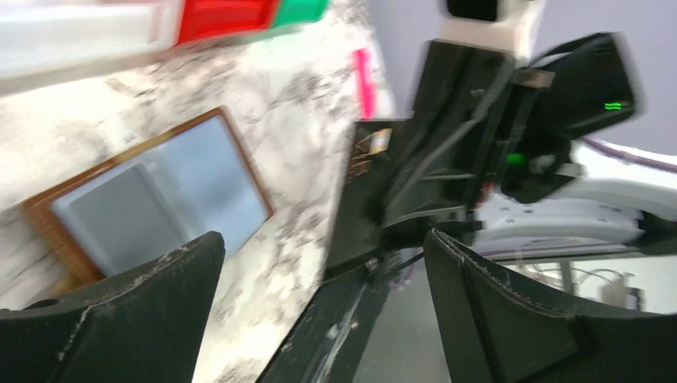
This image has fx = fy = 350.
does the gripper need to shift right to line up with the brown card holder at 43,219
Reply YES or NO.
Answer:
NO
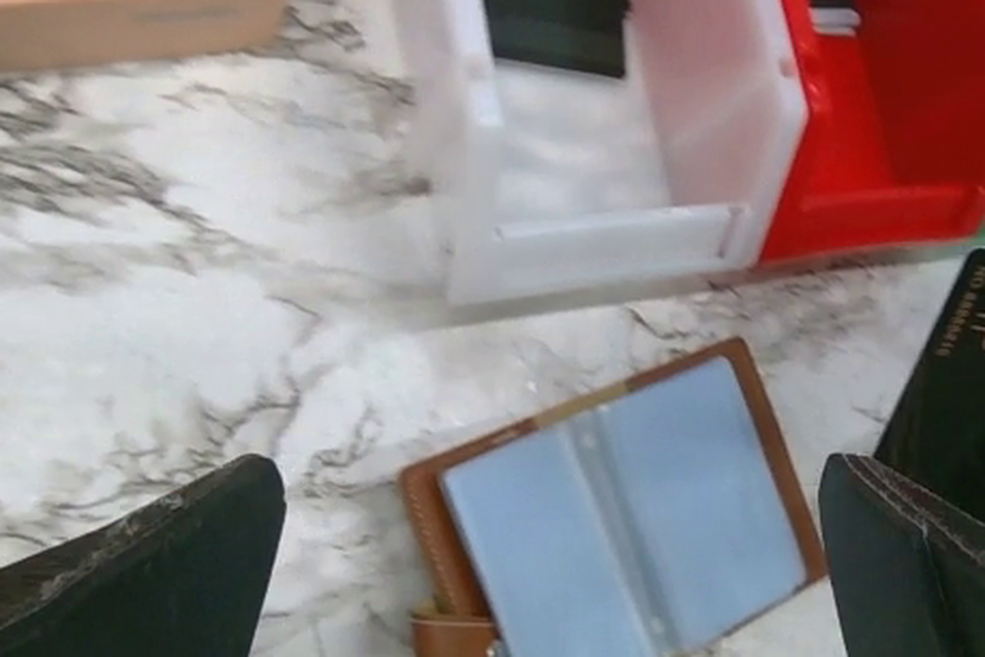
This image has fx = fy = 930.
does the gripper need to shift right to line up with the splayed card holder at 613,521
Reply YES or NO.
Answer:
YES
